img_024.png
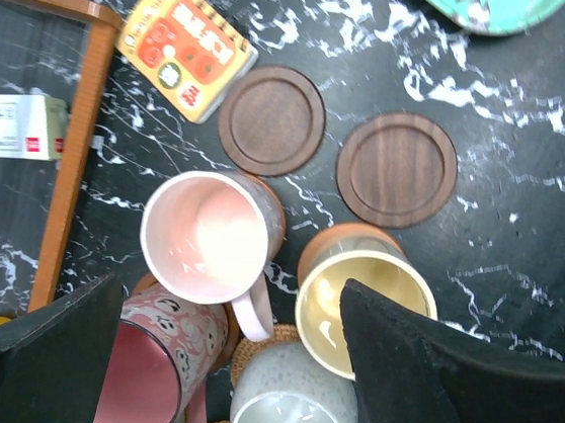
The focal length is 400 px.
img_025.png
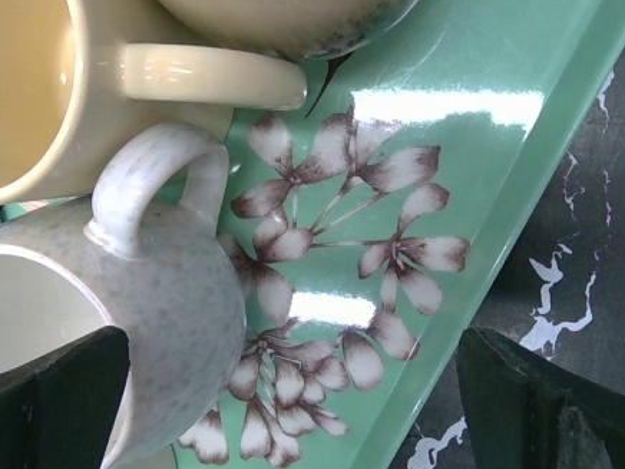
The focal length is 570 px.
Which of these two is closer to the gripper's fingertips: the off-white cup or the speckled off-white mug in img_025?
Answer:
speckled off-white mug
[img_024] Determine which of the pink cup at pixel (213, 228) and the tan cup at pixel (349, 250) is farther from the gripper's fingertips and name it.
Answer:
pink cup
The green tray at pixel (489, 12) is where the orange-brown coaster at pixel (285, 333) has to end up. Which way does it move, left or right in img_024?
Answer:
right
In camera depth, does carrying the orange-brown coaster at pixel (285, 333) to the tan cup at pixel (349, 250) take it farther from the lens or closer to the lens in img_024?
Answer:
closer
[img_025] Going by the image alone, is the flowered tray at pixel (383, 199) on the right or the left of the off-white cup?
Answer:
right
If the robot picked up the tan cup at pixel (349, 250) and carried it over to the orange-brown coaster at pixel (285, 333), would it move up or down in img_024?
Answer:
down
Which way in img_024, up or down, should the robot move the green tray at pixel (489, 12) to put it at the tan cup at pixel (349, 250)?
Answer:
down
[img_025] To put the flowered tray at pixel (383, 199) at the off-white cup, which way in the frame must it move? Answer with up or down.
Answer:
up
